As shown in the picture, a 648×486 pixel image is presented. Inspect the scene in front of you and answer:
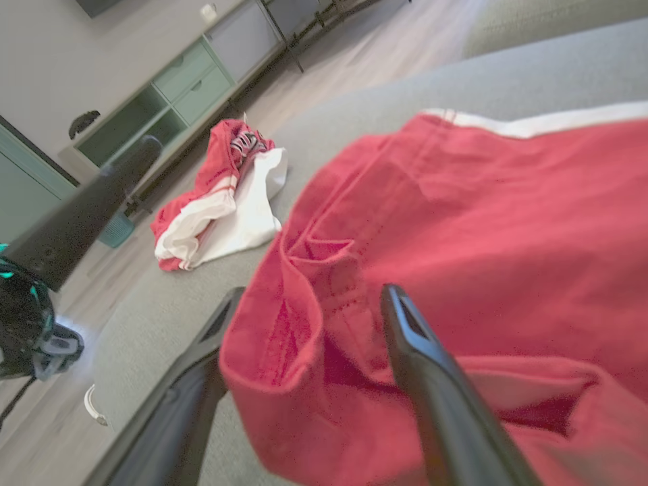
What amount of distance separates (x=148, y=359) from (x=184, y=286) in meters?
0.075

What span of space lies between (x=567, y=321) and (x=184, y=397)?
10.3cm

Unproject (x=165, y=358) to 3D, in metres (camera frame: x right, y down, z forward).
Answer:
(-0.135, 0.098, 0.269)

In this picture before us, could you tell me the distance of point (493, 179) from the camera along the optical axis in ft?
0.437

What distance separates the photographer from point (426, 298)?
10.6 centimetres

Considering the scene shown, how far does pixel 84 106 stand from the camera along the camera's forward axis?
189.6 centimetres

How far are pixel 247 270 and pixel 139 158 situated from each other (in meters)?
0.135

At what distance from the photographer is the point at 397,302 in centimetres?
9.5

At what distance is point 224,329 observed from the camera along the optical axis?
0.085 meters

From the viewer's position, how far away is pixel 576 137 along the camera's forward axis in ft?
0.428

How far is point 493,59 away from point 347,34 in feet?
7.533

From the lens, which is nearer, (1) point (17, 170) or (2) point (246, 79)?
(1) point (17, 170)

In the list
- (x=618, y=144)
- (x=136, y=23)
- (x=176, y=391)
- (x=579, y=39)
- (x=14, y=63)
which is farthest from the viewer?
(x=136, y=23)

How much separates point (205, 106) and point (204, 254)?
6.729 ft

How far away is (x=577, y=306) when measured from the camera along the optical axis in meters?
0.094

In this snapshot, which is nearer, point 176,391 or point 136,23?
point 176,391

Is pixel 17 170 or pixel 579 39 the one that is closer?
pixel 579 39

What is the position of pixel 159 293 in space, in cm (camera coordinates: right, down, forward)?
(-17.9, 5.5, 35.2)

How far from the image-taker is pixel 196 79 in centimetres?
203.5

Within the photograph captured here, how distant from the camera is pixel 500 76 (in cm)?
27.4

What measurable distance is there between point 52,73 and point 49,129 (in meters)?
0.300

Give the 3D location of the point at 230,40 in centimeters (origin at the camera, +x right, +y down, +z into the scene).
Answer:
(-59.4, -127.9, 216.3)

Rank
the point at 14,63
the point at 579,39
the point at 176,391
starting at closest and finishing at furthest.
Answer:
the point at 176,391
the point at 579,39
the point at 14,63
